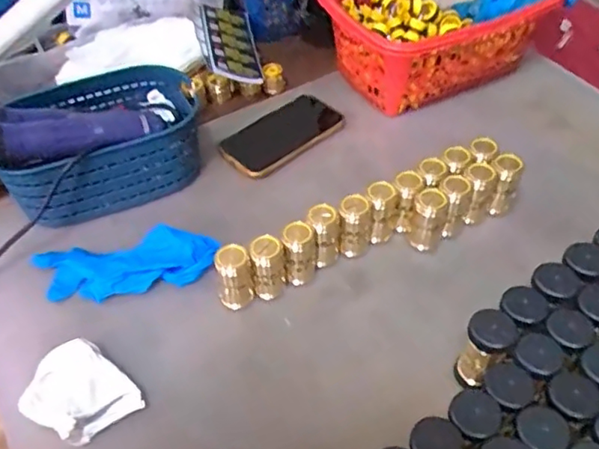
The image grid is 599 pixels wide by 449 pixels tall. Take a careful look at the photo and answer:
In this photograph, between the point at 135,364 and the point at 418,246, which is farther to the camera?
the point at 418,246

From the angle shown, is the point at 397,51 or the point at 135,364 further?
the point at 397,51

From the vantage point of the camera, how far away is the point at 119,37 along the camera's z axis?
0.69 meters

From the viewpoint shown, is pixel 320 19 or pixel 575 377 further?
pixel 320 19

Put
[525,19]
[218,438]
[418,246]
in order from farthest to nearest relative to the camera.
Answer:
[525,19] > [418,246] > [218,438]

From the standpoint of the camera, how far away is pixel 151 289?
21.94 inches

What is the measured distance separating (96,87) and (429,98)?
0.40 metres

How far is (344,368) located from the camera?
504 millimetres

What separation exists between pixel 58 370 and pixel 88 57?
1.261 ft

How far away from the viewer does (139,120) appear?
0.61m

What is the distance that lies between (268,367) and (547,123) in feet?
1.59

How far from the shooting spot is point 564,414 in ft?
1.33

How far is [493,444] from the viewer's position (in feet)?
1.28

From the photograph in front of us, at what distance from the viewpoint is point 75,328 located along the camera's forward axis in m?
0.53

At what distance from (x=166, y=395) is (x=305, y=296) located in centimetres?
15.4

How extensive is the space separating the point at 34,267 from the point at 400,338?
361mm

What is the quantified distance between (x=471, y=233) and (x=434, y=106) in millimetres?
228

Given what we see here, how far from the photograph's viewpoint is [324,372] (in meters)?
0.51

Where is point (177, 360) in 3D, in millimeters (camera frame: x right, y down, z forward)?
(-108, 121, 516)

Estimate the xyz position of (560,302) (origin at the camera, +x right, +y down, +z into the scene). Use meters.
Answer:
(0.203, 0.061, 0.461)

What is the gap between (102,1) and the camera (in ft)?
2.40

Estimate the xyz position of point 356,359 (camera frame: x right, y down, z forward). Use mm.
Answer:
(49, 117, 507)

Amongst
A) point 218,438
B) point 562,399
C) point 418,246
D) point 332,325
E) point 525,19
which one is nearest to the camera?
point 562,399
